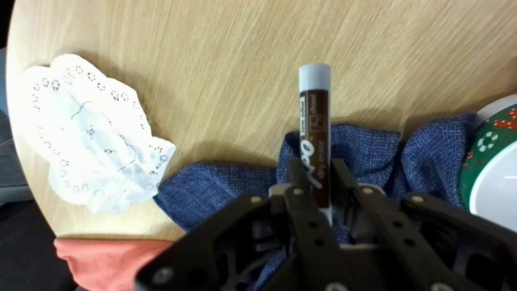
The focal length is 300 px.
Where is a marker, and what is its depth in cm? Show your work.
Location: (315, 72)
Edge pixels: (300, 144), (330, 144)
Size in the image = 330 - 300 = 30 px
True size ≈ 1.6 cm
Depth = focal length * true size / size in the image = 300 * 1.6 / 30 = 16.0 cm
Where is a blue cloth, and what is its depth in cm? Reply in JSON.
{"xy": [417, 165], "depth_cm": 27.6}
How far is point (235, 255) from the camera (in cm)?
10.5
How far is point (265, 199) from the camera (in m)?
0.121
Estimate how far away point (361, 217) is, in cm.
11.2
